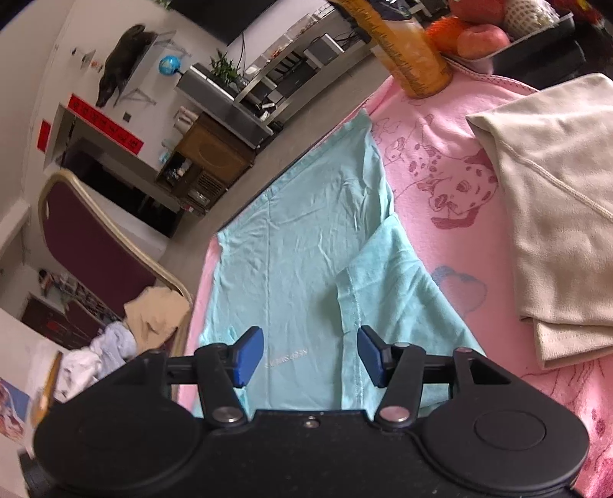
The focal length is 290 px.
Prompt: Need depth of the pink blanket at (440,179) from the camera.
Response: 26.7 cm

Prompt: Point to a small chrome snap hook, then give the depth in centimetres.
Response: no small chrome snap hook in view

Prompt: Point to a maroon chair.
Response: (95,238)

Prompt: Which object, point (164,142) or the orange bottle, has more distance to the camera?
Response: point (164,142)

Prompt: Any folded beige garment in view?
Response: yes

